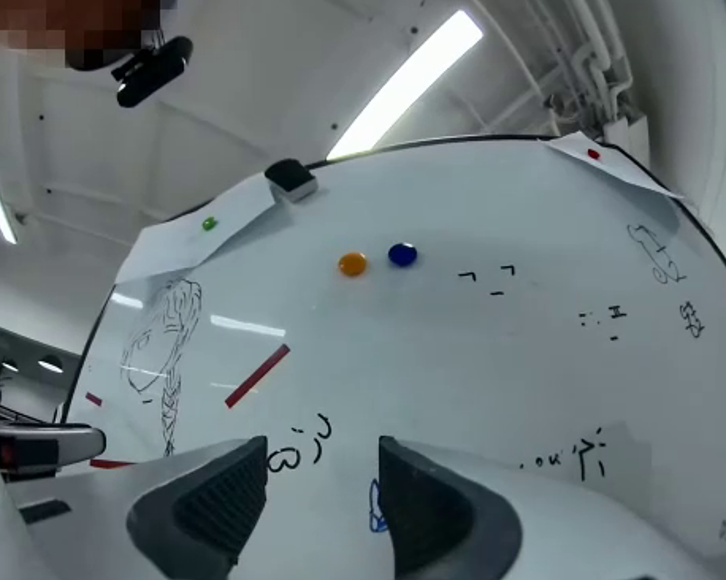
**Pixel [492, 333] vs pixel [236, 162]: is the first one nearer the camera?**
Yes.

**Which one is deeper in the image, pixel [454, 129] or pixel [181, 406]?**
Pixel [454, 129].

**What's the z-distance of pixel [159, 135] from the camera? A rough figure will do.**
1680 mm.

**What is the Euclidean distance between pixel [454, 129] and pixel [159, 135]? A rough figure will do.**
2840 mm.

